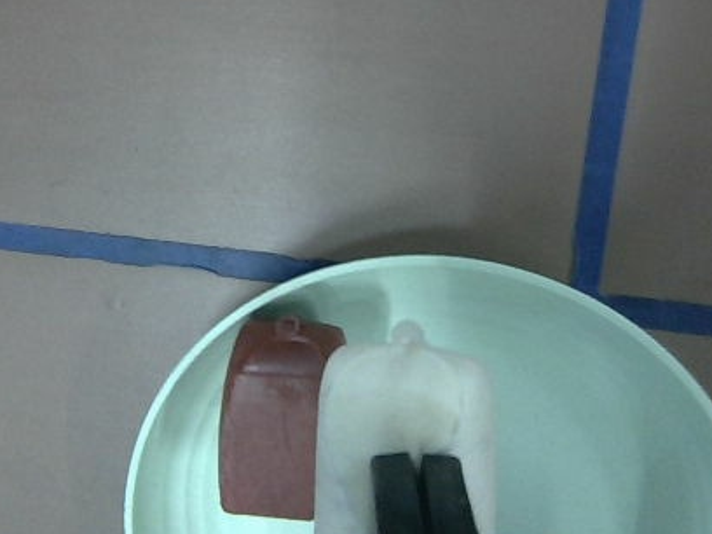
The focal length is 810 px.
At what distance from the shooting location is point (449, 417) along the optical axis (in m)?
0.171

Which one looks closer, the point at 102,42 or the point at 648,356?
the point at 648,356

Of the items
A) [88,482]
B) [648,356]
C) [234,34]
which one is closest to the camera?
[648,356]

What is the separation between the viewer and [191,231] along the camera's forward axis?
27.0 centimetres

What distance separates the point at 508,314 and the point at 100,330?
0.141 meters

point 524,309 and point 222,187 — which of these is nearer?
point 524,309

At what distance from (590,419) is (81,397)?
0.176m

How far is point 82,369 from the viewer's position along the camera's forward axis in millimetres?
290

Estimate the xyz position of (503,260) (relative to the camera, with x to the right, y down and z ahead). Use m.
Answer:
(0.046, -0.002, 0.256)

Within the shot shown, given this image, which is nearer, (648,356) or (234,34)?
(648,356)

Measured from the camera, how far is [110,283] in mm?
280

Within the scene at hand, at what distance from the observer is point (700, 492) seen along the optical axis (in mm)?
245

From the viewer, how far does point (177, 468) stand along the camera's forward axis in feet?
0.907

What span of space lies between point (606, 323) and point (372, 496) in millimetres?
109

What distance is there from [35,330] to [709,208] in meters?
0.228

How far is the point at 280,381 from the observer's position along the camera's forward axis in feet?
0.751

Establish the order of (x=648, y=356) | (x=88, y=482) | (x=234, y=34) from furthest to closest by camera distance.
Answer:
(x=88, y=482) → (x=234, y=34) → (x=648, y=356)

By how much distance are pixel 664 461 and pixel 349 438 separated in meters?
0.128

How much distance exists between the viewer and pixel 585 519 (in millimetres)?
268

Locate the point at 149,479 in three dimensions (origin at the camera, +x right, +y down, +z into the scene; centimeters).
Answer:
(-6.8, 6.9, 27.0)

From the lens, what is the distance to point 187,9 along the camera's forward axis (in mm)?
252

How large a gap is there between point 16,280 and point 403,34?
160 mm

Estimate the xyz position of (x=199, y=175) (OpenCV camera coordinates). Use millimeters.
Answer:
(-51, -30, 265)
